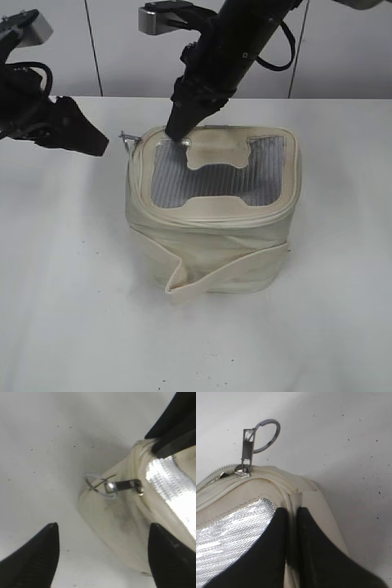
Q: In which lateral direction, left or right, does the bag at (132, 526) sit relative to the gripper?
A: Right
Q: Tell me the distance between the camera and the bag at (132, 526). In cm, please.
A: 19 centimetres
